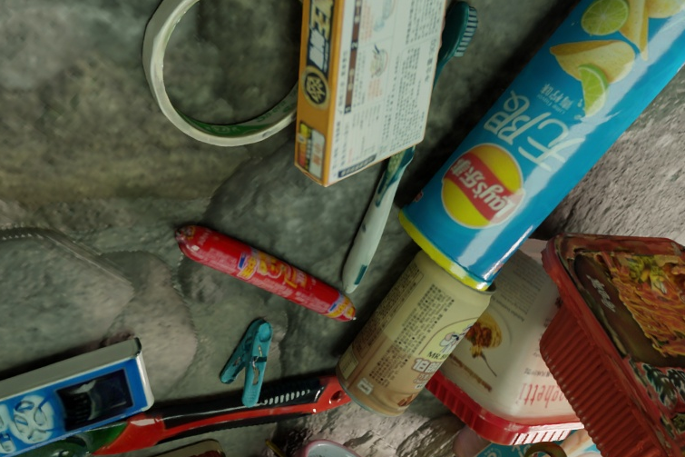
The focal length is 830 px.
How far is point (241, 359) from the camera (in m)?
0.519
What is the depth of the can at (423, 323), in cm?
56.2
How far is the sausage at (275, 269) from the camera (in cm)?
49.0
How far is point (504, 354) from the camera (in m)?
0.544
